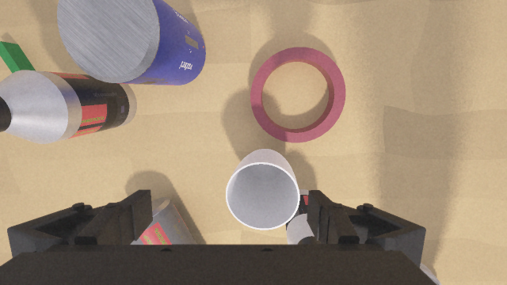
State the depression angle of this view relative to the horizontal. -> around 75 degrees
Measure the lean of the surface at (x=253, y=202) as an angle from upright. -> around 6 degrees
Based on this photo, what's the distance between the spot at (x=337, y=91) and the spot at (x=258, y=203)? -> around 14 cm
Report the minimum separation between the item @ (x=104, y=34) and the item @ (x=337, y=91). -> around 6 cm
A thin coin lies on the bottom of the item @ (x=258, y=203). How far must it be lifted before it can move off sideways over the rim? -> around 8 cm
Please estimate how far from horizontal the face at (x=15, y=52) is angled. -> around 90 degrees
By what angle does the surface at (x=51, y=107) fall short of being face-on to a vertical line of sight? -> around 56 degrees
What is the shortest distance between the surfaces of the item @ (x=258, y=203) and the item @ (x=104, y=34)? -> around 10 cm
